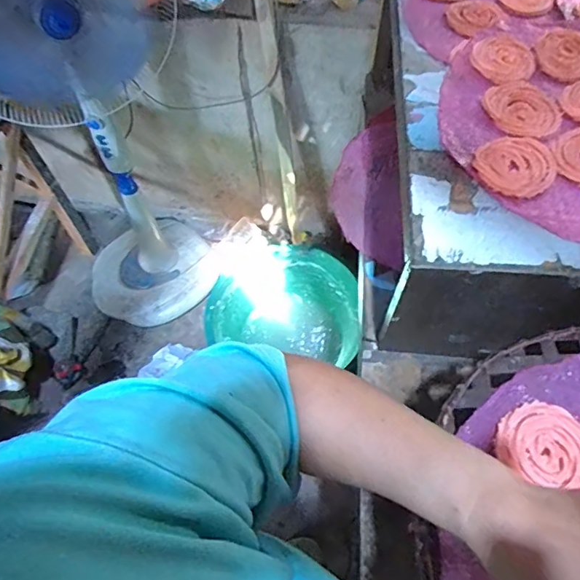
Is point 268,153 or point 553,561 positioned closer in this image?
point 553,561

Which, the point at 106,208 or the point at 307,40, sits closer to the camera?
the point at 307,40

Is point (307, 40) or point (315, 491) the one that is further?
point (315, 491)

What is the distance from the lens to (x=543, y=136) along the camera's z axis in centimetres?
55.1

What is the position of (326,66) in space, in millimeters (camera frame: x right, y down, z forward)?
(86, -521, 1105)

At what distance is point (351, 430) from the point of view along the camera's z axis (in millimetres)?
318

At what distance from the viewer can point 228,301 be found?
1.45 metres

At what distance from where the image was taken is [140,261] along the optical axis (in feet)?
5.19

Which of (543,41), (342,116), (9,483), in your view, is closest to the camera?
(9,483)

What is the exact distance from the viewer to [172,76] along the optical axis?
1146 mm

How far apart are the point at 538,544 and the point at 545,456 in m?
0.19

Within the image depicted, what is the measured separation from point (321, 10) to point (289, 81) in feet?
0.54

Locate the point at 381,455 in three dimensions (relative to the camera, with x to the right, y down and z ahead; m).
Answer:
(0.057, 0.101, 0.308)

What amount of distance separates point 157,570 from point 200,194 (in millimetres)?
1480

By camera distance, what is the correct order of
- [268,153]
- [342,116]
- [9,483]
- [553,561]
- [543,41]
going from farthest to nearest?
[268,153] > [342,116] > [543,41] > [553,561] > [9,483]

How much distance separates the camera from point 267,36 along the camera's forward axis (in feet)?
3.40

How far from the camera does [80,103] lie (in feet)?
3.30

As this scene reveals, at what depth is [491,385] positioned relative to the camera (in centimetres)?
45.0

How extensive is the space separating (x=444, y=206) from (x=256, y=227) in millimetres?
1225

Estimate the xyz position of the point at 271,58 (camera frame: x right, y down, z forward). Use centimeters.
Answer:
(-4.1, -52.6, 107.7)

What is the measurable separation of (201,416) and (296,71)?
993 millimetres

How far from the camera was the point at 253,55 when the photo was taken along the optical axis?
1.09 m

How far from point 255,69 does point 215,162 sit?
0.38 metres
